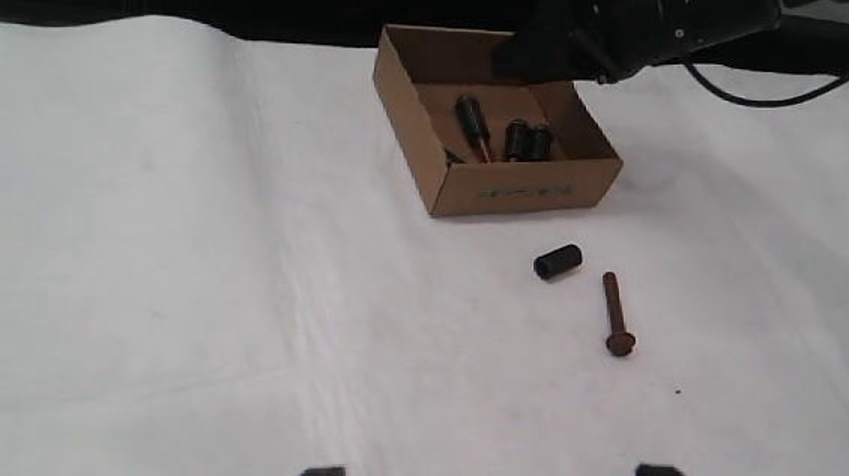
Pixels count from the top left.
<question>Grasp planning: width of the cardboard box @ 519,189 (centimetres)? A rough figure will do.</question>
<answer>16 centimetres</answer>
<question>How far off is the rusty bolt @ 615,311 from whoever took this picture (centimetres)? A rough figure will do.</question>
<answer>55 centimetres</answer>
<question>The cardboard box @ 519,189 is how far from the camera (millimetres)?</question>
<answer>558 millimetres</answer>
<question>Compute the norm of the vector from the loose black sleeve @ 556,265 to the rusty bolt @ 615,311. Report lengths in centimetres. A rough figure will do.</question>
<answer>6 centimetres</answer>
